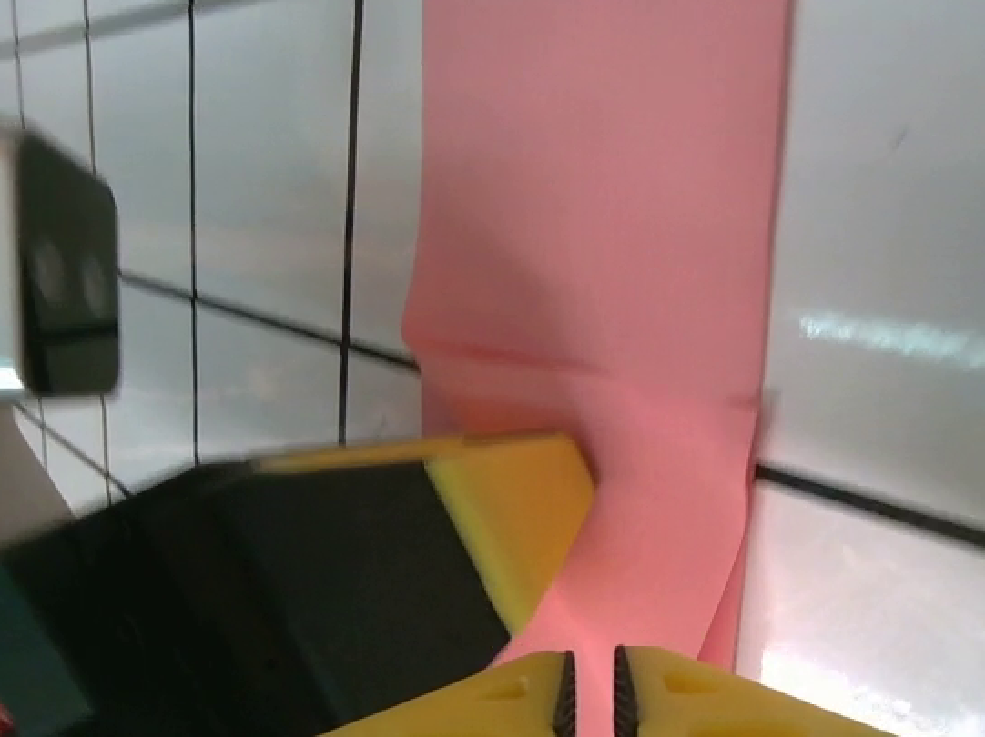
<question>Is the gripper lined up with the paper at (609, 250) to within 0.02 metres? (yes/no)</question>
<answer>No.</answer>
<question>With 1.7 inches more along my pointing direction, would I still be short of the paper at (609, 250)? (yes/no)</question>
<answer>Yes.</answer>
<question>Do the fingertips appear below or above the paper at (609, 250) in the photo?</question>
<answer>Below.</answer>
